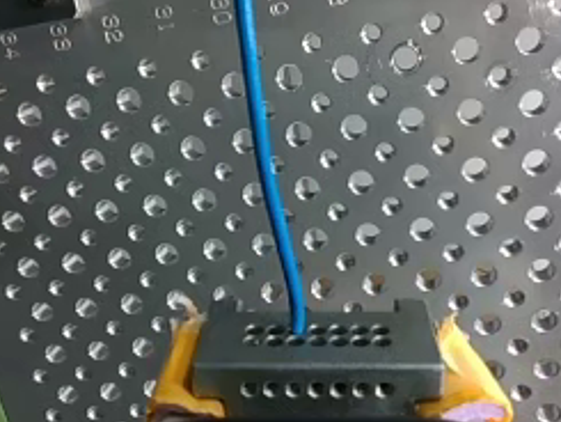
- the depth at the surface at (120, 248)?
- 275 millimetres
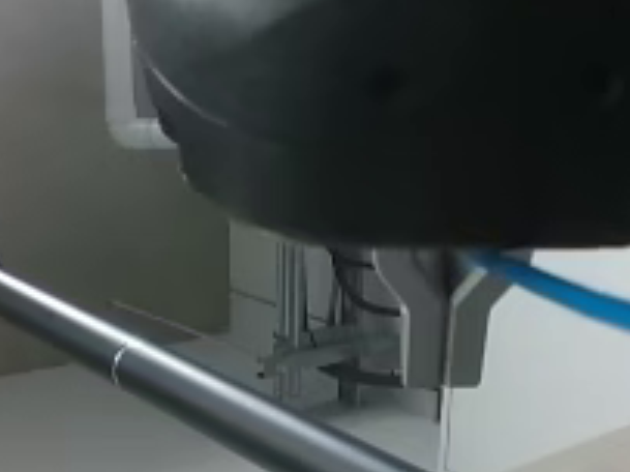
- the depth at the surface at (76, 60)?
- 2371 millimetres
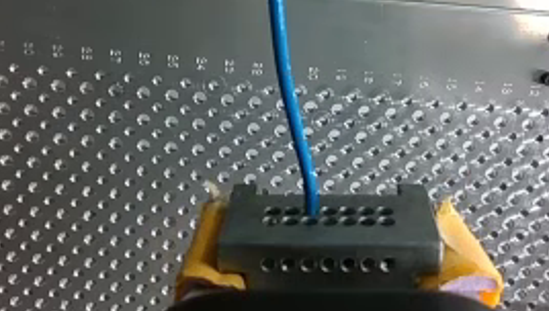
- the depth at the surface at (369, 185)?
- 464 millimetres
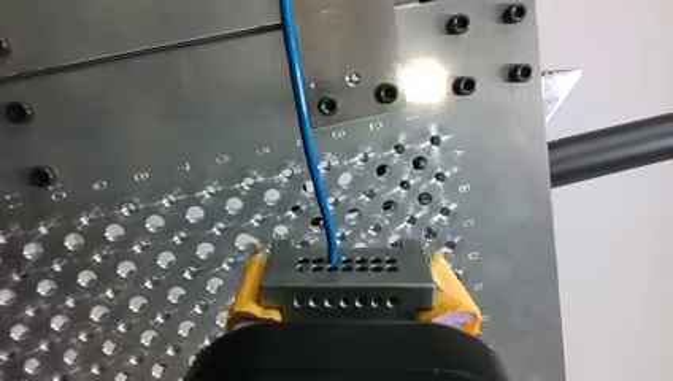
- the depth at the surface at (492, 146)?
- 259 millimetres
